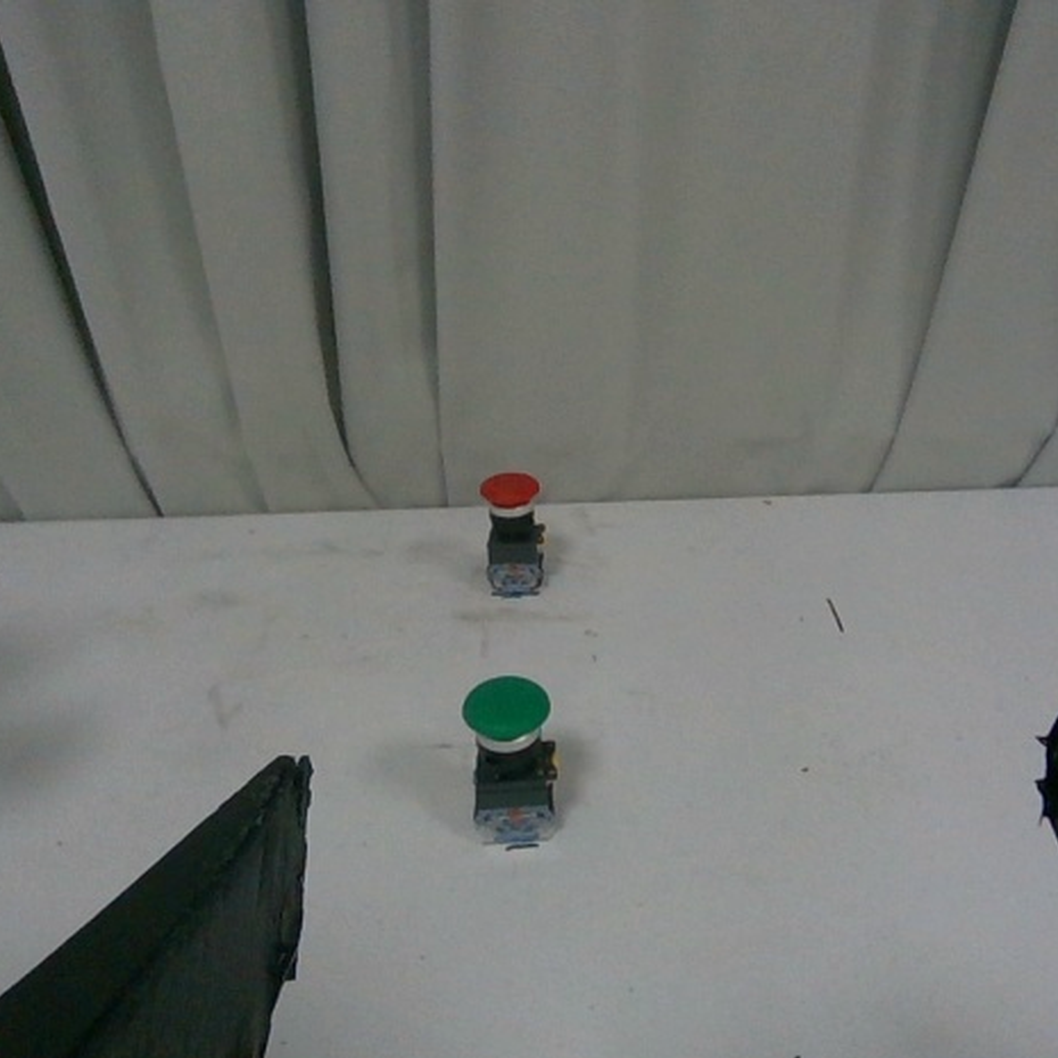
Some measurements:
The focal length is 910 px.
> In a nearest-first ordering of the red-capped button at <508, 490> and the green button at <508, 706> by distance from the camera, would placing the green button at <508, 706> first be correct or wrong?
correct
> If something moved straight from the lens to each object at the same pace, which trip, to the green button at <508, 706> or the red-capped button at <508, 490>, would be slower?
the red-capped button
